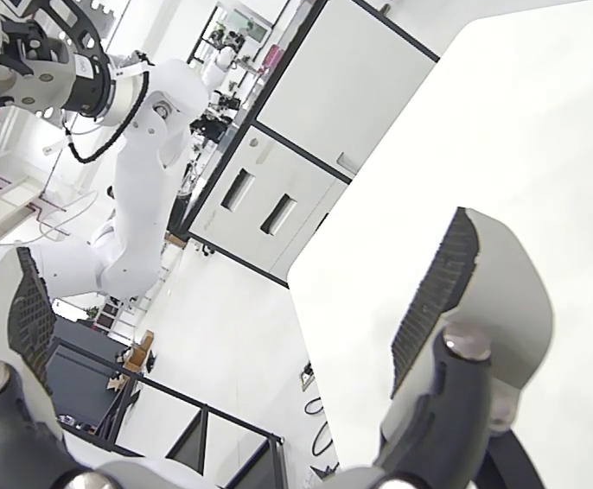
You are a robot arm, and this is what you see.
- Need depth of the table seen at 581,149 from the camera. (in mm)
- 417 millimetres
- Looking from the camera, how much further away is the spot at 585,47 than the spot at 456,406 in mm?
- 398 millimetres
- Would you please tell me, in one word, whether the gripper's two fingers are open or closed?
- Open
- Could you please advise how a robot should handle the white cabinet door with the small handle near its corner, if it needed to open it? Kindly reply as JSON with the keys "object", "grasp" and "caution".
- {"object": "white cabinet door", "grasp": "hold the small handle near the door's corner", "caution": "pull gently and keep the arm clear of the table and the door's path"}
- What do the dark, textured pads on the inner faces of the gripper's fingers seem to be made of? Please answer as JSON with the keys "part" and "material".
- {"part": "gripper finger pads", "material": "rubber or a similar soft material"}
- checking depth order, the spot at 348,102 or the spot at 260,339 nearer the camera?
- the spot at 348,102
